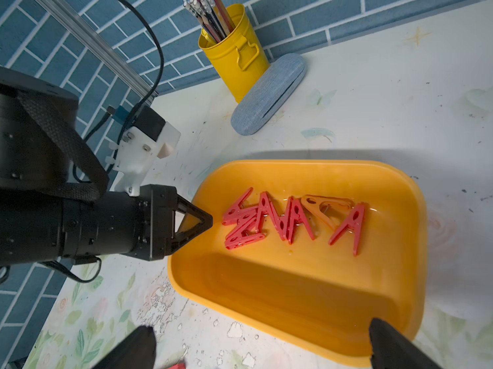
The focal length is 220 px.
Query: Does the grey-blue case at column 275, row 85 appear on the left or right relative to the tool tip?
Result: That's right.
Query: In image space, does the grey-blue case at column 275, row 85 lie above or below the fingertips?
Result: In the picture, the grey-blue case at column 275, row 85 is above the fingertips.
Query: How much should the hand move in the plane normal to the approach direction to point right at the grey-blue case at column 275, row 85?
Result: Move the gripper 1.2 inches right and 3.4 inches up.
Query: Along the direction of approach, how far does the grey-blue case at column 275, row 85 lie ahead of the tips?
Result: Approximately 14.0 inches.
